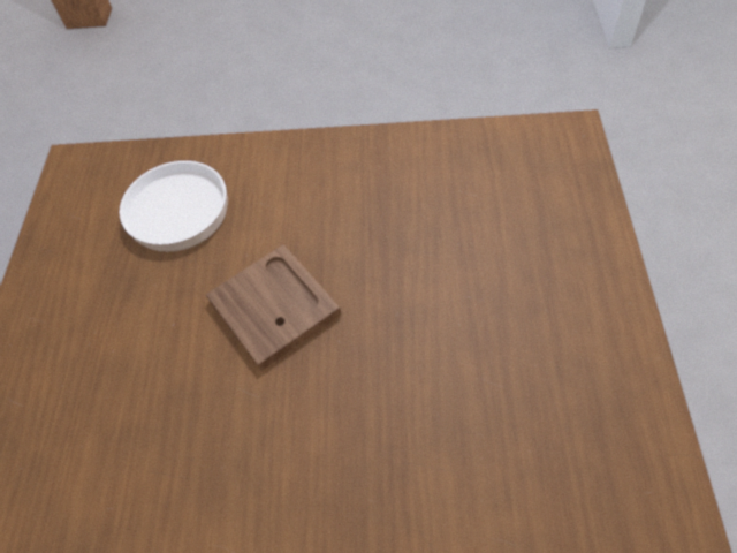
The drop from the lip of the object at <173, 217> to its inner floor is 0.010 meters.
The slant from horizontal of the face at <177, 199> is 0 deg.
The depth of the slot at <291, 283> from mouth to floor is 0.004 meters.
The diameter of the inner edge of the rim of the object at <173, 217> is 0.086 meters.
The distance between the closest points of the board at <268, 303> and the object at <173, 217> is 0.052 meters.
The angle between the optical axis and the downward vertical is 33 deg.
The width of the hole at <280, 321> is 0.008 meters.
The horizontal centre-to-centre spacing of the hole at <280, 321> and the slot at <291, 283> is 0.033 meters.
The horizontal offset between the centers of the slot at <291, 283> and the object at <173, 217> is 0.135 meters.
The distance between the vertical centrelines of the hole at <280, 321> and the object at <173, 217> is 0.153 meters.
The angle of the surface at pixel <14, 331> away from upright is 90 deg.
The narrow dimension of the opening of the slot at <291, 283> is 0.016 meters.
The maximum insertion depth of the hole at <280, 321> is 0.007 meters.
